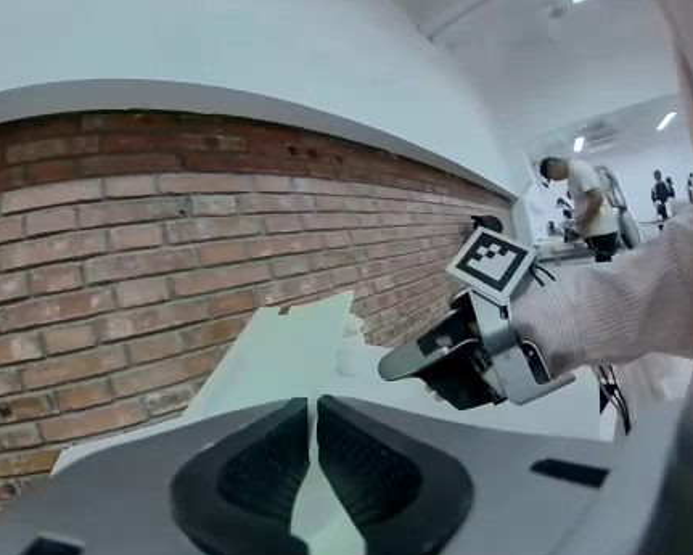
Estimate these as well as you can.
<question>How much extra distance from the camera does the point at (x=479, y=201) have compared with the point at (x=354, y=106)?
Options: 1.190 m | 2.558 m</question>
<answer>1.190 m</answer>
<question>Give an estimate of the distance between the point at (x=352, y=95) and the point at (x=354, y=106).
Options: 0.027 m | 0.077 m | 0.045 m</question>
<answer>0.045 m</answer>
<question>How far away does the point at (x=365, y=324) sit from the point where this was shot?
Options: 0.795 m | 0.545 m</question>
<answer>0.795 m</answer>
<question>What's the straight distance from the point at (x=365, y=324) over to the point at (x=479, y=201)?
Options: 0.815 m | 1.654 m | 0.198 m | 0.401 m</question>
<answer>1.654 m</answer>
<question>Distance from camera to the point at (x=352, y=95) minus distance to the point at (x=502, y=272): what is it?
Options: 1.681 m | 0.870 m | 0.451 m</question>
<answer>0.451 m</answer>
